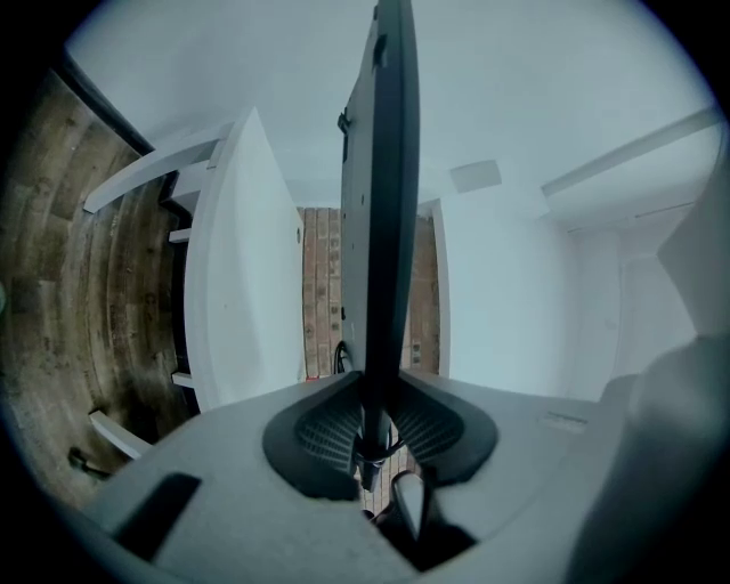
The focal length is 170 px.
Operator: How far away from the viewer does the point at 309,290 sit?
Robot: 32.1 in.
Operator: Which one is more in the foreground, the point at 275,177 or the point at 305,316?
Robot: The point at 275,177.
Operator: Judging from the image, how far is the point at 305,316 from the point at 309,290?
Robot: 5.1 in.
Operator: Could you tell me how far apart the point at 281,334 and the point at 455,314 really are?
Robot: 30.1 in.
